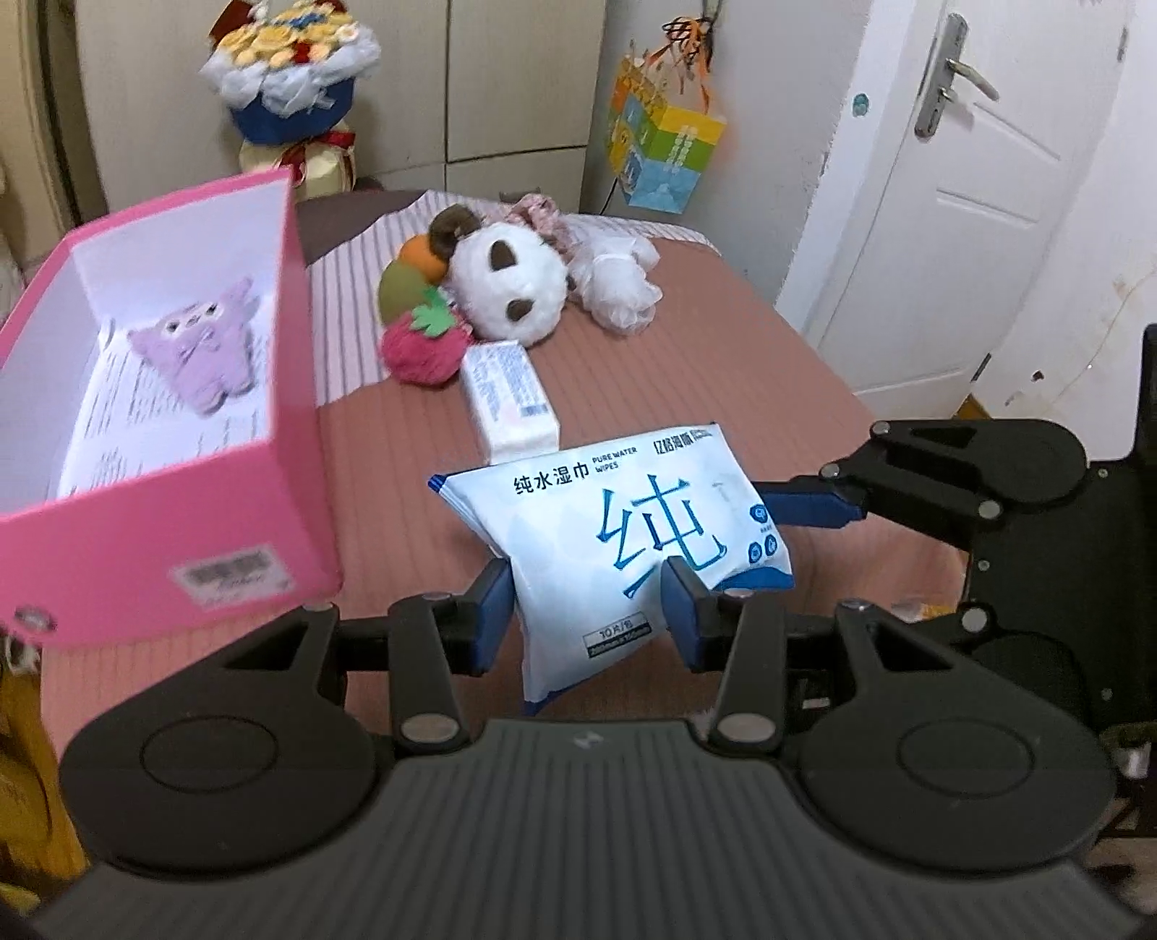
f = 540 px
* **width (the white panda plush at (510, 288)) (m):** 0.083
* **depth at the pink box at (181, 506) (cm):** 14.8
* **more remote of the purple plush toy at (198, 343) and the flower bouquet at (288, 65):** flower bouquet
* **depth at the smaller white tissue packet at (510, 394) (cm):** 30.7
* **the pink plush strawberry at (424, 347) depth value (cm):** 30.7
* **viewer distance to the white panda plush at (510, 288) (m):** 0.324
